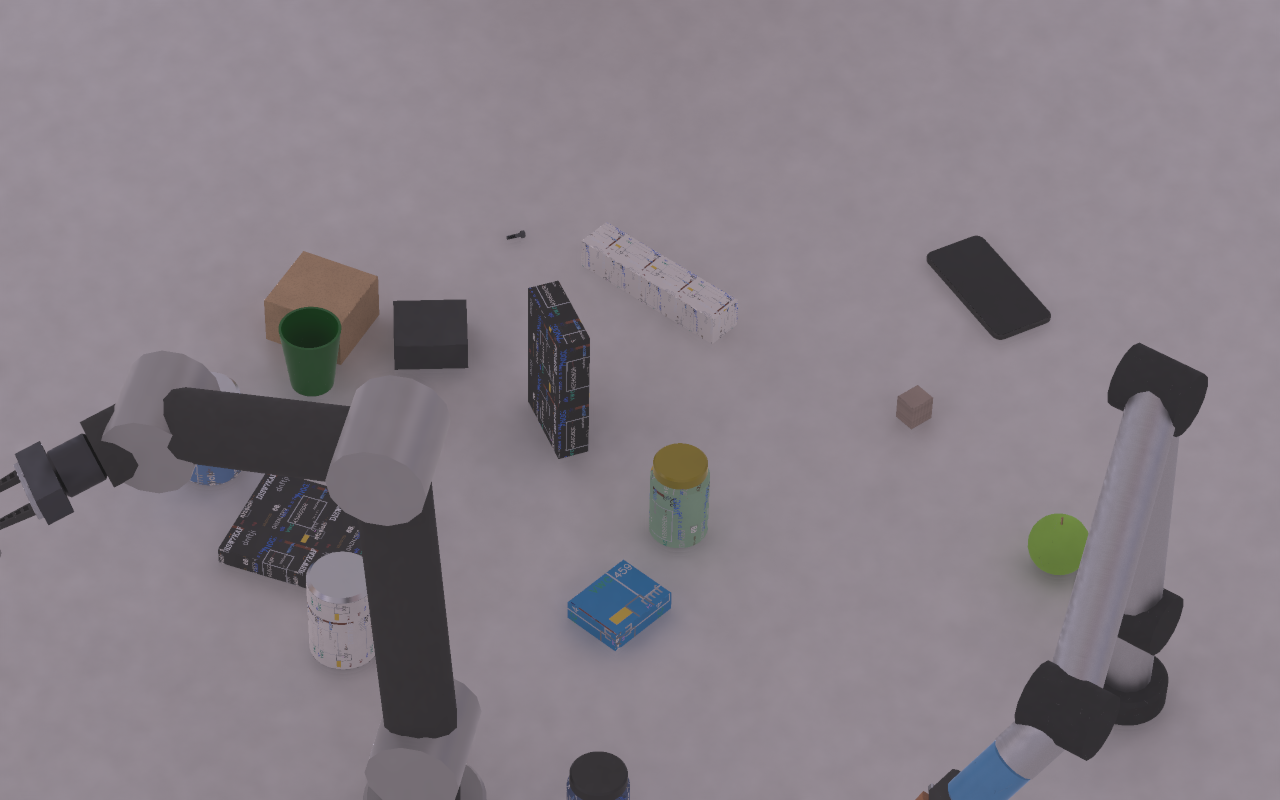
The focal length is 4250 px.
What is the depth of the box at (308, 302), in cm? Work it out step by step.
Actual size ≈ 11.9 cm
Endpoints: (272, 290), (371, 324)
Size in pixels = √((371 - 272)² + (324 - 290)²) = 105 px
Depth = focal length × actual size / size in pixels = 4250 × 11.9 / 105 = 481.7 cm
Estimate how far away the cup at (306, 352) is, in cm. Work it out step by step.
Actual size ≈ 5.9 cm
Endpoints: (283, 352), (337, 352)
Size in pixels = 337 - 283 = 54 px
Depth = focal length × actual size / size in pixels = 4250 × 5.9 / 54 = 464.4 cm
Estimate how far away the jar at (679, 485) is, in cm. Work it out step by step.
Actual size ≈ 11.5 cm
Endpoints: (677, 547), (681, 443)
Size in pixels = √((681 - 677)² + (547 - 443)²) = 104 px
Depth = focal length × actual size / size in pixels = 4250 × 11.5 / 104 = 470.0 cm
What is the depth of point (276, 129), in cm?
506.5
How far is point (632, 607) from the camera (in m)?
4.488
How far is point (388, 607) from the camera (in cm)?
404.5
